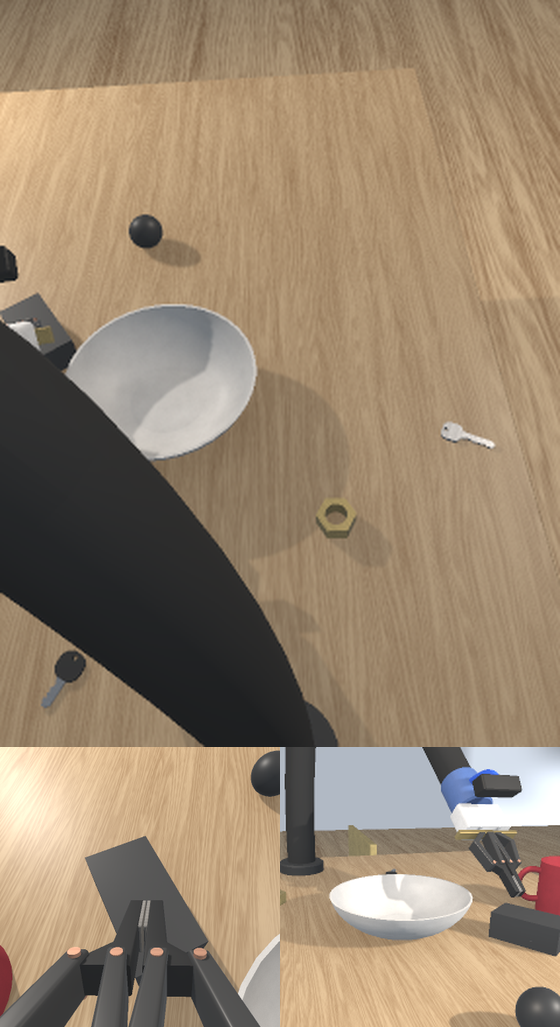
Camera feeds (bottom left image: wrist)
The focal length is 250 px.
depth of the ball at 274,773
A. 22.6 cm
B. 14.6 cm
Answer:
A
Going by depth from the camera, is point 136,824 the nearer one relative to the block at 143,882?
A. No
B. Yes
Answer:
A
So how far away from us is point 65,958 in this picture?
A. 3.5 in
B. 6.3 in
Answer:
A
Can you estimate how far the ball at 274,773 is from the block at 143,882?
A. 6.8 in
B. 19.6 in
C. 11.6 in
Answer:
A
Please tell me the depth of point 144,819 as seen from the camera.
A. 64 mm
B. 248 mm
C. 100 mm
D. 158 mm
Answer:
B
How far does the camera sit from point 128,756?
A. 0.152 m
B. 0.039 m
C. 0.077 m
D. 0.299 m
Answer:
D
